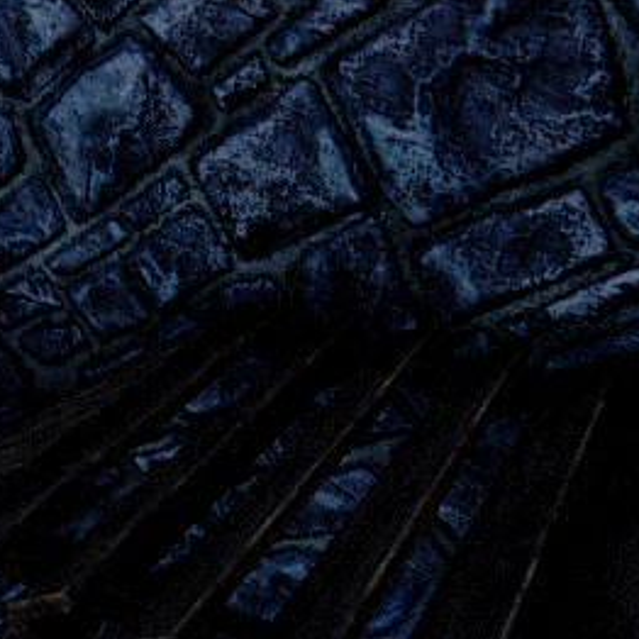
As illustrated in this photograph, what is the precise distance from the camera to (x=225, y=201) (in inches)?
147

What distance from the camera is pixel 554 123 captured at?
269cm

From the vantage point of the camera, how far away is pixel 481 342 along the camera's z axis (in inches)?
131

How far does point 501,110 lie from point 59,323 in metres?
3.14

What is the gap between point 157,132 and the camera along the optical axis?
3765 mm

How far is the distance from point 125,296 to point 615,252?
2.71 m

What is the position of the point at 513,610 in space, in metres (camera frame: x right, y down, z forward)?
(0.51, 0.73, 2.08)

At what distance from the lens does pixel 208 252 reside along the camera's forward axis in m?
3.96

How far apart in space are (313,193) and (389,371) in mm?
877

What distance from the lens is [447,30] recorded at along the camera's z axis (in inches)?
108

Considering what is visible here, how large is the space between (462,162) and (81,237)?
2349mm

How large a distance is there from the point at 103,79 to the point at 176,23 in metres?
0.58

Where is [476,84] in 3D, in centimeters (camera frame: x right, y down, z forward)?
(59, -89, 278)

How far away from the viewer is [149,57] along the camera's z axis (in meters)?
3.57

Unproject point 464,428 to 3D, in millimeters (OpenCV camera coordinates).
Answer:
(522, 361, 2769)

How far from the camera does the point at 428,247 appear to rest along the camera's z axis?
10.7ft

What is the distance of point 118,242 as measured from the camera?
4.28 m

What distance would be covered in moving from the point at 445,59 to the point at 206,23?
1.13 meters
